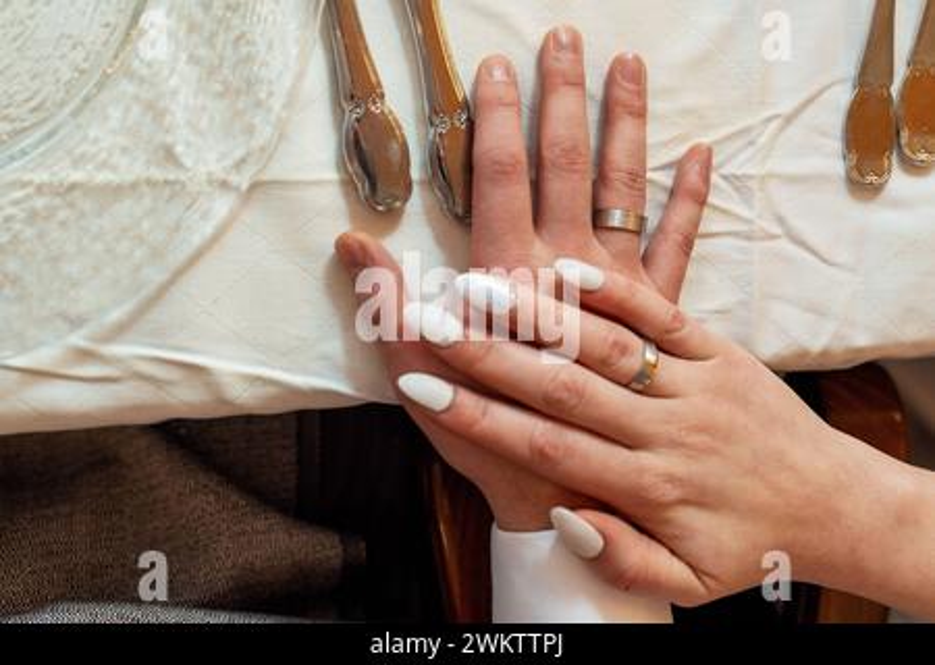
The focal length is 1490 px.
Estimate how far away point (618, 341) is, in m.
0.556
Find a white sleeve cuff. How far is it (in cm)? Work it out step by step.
Location: (557, 587)
Edges: (491, 564), (670, 622)
Size in pixels = √((670 − 491)² + (622 − 564)²) = 188 px
Physical size ≈ 7.2 cm
Distance = focal length × physical size ÷ size in pixels = 1490 × 7.2 ÷ 188 = 57.1 cm
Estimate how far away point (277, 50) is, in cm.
54.3
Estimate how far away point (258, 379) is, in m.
0.544
